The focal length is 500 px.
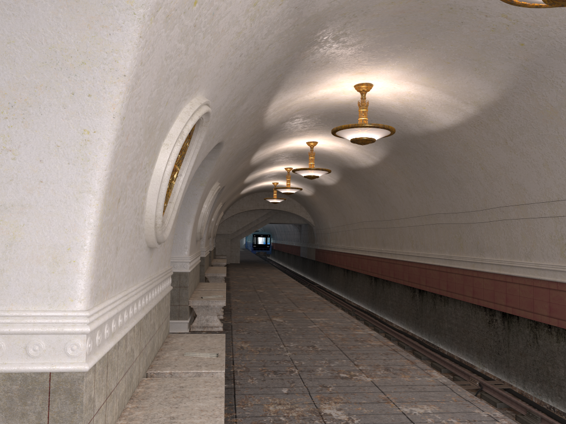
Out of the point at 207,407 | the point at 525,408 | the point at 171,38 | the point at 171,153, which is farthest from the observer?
the point at 525,408

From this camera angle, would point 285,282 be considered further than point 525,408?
Yes

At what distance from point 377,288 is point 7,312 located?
1539cm

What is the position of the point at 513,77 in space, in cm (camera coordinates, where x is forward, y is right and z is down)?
(630, 292, -171)

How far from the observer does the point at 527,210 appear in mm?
8082

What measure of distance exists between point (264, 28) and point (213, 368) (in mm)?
2762

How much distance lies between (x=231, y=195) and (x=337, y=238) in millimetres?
5856

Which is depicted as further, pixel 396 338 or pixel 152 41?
pixel 396 338

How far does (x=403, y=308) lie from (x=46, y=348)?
13145mm

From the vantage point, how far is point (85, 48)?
1.96 m

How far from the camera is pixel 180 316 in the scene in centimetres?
808

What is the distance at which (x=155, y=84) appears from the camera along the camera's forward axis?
248cm

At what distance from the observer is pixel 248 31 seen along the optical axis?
3703mm

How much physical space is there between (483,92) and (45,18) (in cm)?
639

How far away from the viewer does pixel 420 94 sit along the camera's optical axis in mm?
7946

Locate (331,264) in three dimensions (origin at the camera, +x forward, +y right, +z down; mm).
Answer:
(23740, 2302, 2515)

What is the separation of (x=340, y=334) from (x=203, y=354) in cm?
413

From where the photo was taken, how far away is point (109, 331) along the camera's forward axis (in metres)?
2.61

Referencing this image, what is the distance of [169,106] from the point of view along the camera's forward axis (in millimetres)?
2998

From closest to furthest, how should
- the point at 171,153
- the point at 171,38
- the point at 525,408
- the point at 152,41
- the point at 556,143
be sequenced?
the point at 152,41 → the point at 171,38 → the point at 171,153 → the point at 556,143 → the point at 525,408

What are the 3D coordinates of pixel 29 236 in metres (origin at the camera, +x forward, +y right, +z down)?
(2.16, -1.10, 0.10)

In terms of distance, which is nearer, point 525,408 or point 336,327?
point 525,408

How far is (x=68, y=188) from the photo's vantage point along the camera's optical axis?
7.09ft
